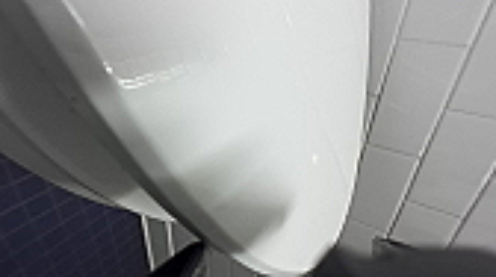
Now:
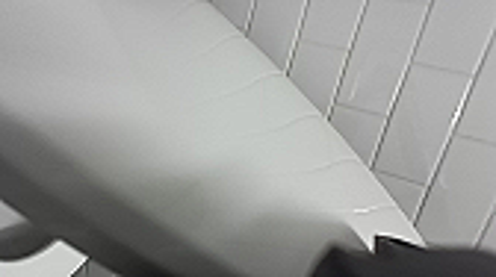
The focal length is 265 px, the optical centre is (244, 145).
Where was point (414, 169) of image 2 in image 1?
out of view
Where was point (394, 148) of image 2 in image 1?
out of view
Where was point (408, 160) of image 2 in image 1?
out of view
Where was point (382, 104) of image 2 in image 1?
out of view
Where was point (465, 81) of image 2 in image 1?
out of view
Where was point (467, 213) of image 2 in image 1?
out of view
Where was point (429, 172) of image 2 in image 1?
out of view
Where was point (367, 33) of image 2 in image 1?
out of view
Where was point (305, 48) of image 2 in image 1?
out of view
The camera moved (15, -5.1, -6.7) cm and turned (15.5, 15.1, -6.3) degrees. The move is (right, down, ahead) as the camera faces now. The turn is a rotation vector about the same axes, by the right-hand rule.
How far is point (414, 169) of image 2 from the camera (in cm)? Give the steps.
Match in image 1: out of view, so can't triangulate
Estimated depth ≈ 32.2 cm
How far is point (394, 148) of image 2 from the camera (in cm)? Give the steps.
Match in image 1: out of view, so can't triangulate
Estimated depth ≈ 33.3 cm
